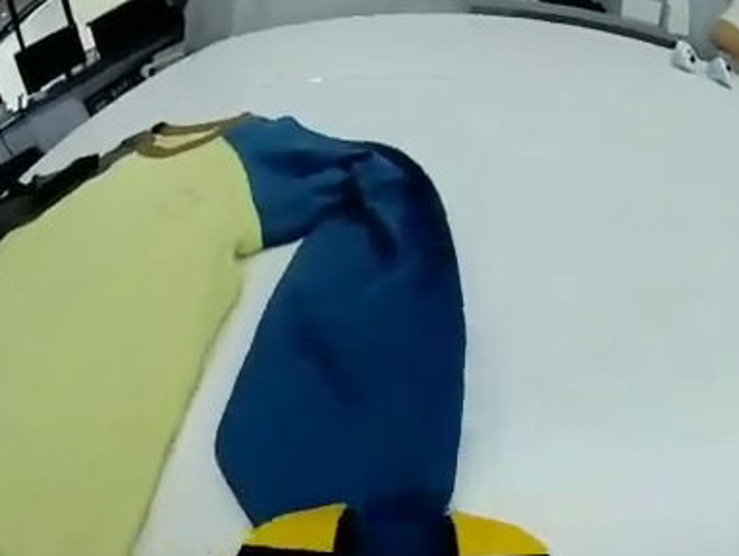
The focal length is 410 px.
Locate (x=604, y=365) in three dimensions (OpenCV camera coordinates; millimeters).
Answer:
(96, 34, 144)

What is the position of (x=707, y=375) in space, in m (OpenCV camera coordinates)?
(0.149, 0.038, 0.130)

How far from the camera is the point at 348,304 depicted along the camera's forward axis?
0.174m

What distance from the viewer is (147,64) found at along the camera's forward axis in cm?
191.2

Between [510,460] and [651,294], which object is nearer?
[510,460]

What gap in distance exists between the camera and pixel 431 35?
24.09 inches

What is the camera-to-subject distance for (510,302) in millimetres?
174

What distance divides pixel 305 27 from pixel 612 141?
2.725 feet

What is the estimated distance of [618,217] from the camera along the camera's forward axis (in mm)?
211

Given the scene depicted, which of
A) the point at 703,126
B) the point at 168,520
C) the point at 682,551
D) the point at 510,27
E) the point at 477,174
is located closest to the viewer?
the point at 682,551

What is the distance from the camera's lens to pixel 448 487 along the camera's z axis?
11.4cm

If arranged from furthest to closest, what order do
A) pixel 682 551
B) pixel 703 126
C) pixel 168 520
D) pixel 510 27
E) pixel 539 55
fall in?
1. pixel 510 27
2. pixel 539 55
3. pixel 703 126
4. pixel 168 520
5. pixel 682 551

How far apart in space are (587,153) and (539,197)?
0.089 metres

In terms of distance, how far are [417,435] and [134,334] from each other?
151 millimetres

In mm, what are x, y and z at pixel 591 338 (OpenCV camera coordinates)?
(95, 24, 154)

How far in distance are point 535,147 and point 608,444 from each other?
22.8 centimetres

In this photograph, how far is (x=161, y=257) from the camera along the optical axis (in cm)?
22.6

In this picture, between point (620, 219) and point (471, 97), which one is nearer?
point (620, 219)

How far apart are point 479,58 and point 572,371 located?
47.4 centimetres

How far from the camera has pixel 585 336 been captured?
155 millimetres

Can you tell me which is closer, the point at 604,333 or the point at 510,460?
the point at 510,460

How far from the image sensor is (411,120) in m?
0.327

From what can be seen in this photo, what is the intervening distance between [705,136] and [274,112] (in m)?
0.457
